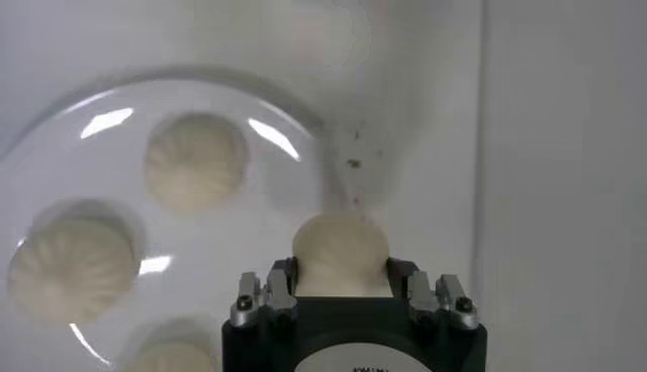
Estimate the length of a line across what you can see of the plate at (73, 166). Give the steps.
Real span ≈ 25.9 cm
Edge pixels: (173, 79), (173, 339)
Apparent span = 339 - 79 = 260 px
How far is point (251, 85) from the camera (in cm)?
35.4
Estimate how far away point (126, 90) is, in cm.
32.0
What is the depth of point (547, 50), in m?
0.457
